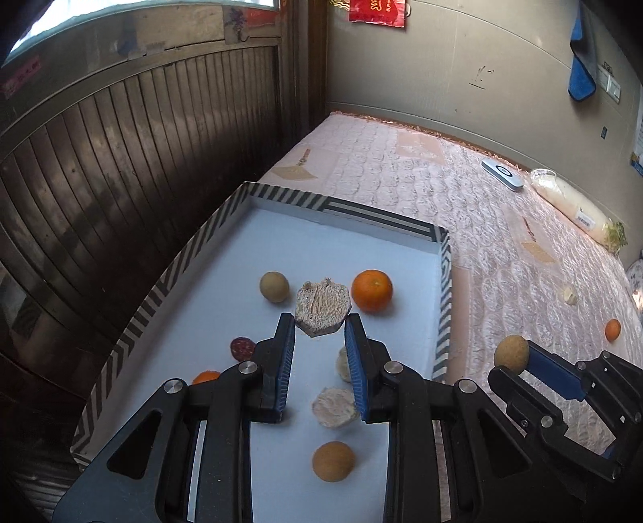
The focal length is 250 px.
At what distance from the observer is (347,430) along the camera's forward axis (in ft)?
0.464

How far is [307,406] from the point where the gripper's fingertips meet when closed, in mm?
69

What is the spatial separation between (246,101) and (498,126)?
28.90 inches

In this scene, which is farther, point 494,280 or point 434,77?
point 434,77

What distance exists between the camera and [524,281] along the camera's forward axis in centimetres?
22.4

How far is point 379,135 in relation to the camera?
456 millimetres

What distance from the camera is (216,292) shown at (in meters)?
0.209

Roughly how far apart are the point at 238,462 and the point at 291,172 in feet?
1.156

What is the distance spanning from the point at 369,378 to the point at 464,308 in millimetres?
177

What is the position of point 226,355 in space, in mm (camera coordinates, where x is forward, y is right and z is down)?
(174, -71, 71)

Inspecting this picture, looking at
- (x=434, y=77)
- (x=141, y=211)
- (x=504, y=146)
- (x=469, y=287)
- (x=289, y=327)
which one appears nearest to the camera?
(x=289, y=327)

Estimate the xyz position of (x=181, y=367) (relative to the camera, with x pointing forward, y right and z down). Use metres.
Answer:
(0.163, -0.109, 0.083)

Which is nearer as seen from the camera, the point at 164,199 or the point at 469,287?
the point at 469,287

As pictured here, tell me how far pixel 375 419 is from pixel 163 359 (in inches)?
7.06

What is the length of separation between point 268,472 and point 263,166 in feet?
1.916

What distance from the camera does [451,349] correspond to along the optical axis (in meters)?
0.179

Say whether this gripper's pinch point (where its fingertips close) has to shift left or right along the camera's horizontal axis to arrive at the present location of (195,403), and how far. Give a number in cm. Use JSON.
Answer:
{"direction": "left", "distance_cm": 3.9}

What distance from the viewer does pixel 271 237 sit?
25.3 centimetres

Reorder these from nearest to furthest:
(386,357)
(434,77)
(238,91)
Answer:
(386,357)
(238,91)
(434,77)

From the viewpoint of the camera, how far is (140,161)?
235 mm

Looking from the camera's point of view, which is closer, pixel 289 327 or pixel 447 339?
pixel 289 327

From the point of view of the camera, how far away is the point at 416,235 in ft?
0.776

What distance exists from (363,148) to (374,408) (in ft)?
1.404

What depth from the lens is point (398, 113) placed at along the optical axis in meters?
0.641

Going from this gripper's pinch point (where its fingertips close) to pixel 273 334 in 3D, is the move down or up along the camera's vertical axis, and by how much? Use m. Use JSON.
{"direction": "down", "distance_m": 0.021}

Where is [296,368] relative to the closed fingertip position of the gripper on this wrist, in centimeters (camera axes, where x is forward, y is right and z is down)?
(4.0, -1.6, 4.2)

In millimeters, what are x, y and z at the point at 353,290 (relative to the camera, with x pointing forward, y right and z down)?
(194, 27, 21)
